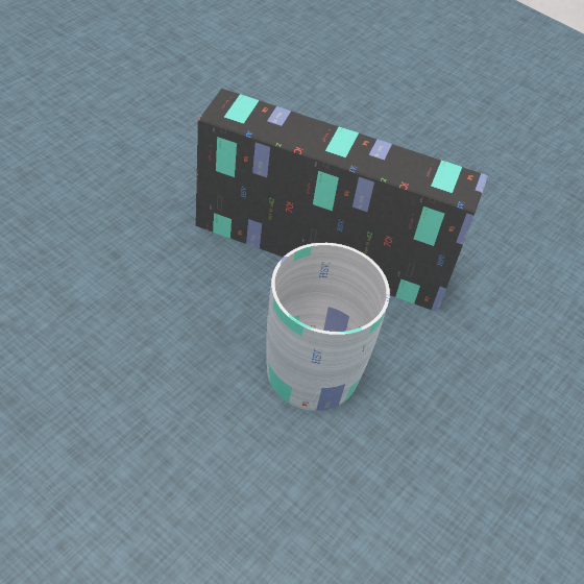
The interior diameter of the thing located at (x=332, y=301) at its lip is 5 cm.
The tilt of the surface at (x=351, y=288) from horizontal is 89°.
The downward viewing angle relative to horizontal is 50°.
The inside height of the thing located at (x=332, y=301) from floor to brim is 7 cm.
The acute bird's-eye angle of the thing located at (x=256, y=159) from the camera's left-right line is 21°.
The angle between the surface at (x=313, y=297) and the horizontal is 87°.
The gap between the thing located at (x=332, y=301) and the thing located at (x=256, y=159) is 4 cm.
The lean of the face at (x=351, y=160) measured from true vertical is 90°.
